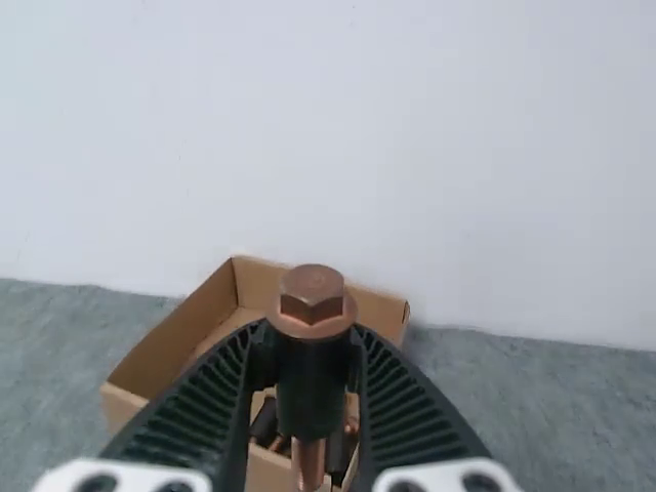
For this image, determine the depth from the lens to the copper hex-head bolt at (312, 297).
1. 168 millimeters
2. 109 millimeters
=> 2
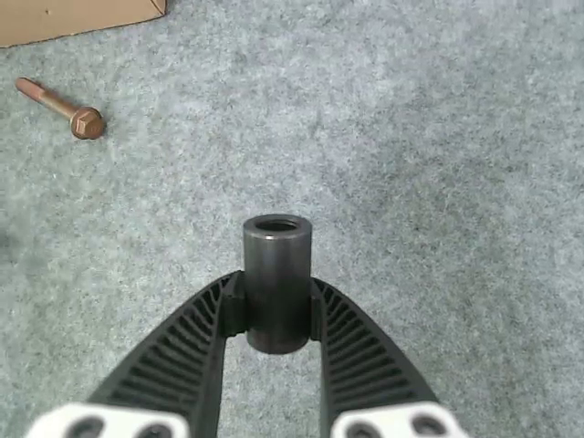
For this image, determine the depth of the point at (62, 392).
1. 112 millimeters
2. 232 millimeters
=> 2
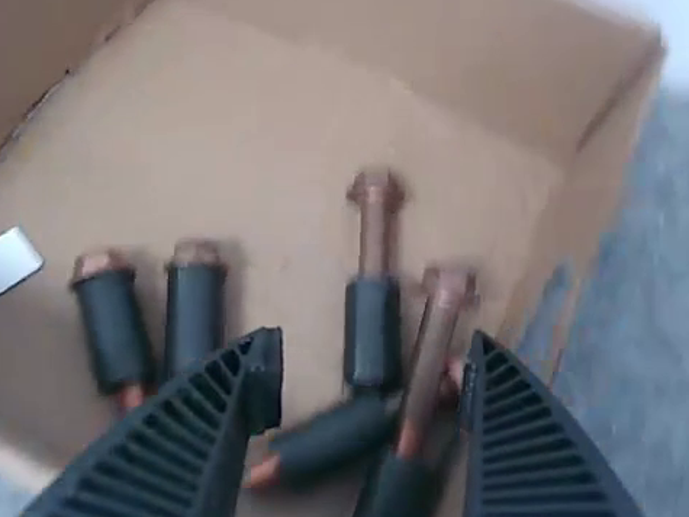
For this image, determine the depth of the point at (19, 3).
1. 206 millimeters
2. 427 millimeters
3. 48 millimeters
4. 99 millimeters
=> 1
